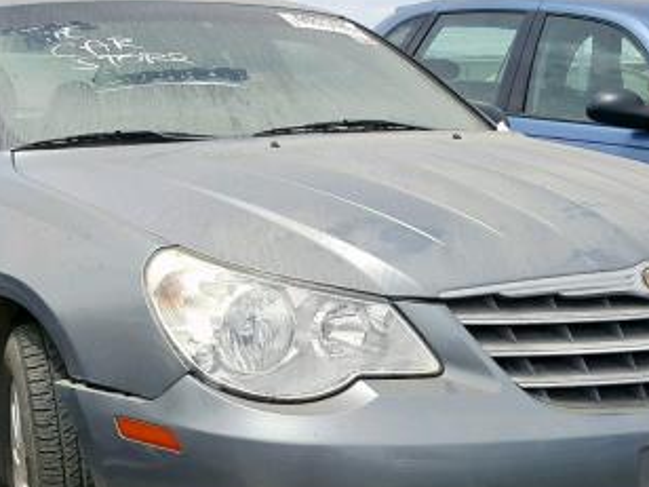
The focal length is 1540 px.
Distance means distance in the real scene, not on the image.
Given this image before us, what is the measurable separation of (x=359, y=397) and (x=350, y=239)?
14.6 inches

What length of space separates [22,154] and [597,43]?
11.3 ft

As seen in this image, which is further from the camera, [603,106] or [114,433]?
[603,106]

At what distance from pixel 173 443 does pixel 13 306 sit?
0.80 metres

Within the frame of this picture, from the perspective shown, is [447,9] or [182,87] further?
[447,9]

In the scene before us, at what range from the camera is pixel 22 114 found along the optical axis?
3.97 meters

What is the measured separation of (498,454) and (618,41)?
3.99 metres

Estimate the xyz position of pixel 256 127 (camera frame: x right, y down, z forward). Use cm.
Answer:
(-18, -31, 410)

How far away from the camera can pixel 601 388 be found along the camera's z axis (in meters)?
3.01

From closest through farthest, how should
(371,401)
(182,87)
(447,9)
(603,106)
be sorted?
(371,401), (182,87), (603,106), (447,9)

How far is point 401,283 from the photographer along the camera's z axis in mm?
2970

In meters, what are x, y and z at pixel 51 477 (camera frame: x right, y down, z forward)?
(-0.58, 0.50, 3.23)

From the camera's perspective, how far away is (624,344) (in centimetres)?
306

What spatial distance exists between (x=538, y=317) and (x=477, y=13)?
4415mm

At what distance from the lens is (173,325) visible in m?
2.98

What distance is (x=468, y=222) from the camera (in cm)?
320

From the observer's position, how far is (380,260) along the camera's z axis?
3.01 metres

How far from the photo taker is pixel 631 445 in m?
2.93

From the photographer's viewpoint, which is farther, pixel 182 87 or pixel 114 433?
pixel 182 87

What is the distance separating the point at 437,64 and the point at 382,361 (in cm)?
458

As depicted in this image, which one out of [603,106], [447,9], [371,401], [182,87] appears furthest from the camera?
[447,9]

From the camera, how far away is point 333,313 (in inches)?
117

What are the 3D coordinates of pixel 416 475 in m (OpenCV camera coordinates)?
(0.17, 0.42, 2.79)
